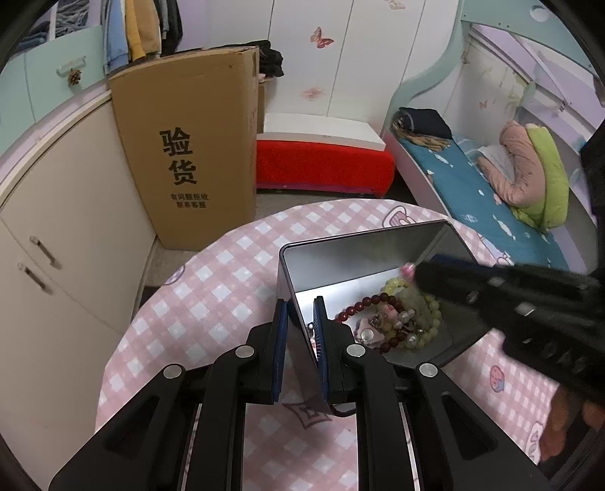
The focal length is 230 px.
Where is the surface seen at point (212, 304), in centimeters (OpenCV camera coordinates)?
(-6.8, 4.2, 17.3)

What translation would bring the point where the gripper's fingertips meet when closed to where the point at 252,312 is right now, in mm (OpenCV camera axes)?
(-35, 12, 43)

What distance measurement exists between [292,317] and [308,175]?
3.740 ft

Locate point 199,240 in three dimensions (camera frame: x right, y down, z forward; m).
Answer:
(-0.443, -0.051, 0.980)

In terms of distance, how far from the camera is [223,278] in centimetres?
18.8

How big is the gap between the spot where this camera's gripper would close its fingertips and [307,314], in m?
0.048

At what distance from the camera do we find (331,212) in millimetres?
250

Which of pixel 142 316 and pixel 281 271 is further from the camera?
pixel 142 316

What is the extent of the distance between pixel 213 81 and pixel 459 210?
980mm

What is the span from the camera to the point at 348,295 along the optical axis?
0.189m

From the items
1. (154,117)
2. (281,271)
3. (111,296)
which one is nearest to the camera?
(281,271)

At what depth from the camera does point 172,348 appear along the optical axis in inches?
5.77

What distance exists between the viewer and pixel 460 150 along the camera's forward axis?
48.67 inches

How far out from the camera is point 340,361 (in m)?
0.075

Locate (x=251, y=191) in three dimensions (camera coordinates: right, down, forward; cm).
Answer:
(-19.4, -24.9, 93.4)

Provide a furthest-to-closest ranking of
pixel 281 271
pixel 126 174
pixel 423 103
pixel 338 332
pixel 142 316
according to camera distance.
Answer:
pixel 423 103 → pixel 126 174 → pixel 142 316 → pixel 281 271 → pixel 338 332

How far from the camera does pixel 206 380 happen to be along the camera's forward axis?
2.63 inches

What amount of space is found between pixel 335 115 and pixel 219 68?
0.982m

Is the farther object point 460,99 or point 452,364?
point 460,99

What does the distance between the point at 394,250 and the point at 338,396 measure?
144 mm

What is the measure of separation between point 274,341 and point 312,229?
0.157 meters

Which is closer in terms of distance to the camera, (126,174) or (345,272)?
(345,272)

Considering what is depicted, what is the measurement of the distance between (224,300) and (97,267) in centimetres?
66.4

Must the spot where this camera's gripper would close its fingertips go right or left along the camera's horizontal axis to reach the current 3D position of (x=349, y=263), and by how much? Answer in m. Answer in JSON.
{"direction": "right", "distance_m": 0.039}

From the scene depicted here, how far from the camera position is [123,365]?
0.420 ft

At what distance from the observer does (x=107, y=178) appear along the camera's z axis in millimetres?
537

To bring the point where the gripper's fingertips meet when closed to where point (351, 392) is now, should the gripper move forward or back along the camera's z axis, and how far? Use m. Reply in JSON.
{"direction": "back", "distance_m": 0.066}
